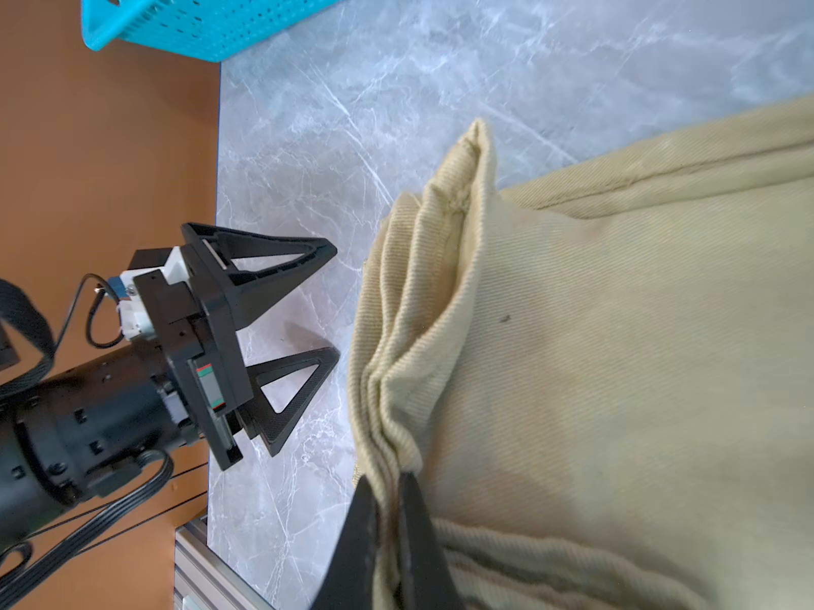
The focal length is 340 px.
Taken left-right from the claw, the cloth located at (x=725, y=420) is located 11.9 cm right.
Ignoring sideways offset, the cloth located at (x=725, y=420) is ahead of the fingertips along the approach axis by 2.9 cm.
